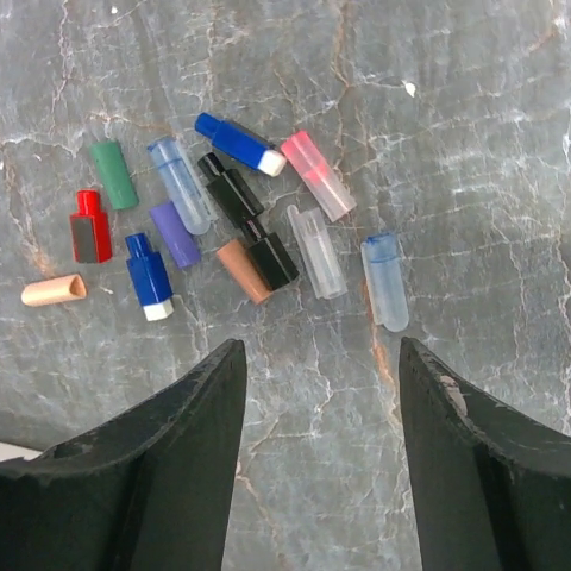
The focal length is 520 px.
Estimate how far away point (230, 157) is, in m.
0.227
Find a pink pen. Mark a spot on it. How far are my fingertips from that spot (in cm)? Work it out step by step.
Where the fingertips would meet: pixel (321, 351), depth ≈ 14.9 cm
Pink pen: pixel (300, 151), depth ≈ 21.2 cm
Forward = object depth - fingertip depth = 21.2 - 14.9 = 6.3 cm
Right of the fingertips ≈ -0.9 cm
Down from the fingertips ≈ -7.4 cm
Total distance = √(forward² + right² + down²) = √(6.3² + (-0.9)² + (-7.4)²) = 9.8 cm
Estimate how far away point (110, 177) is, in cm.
23.1
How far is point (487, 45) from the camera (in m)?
0.196
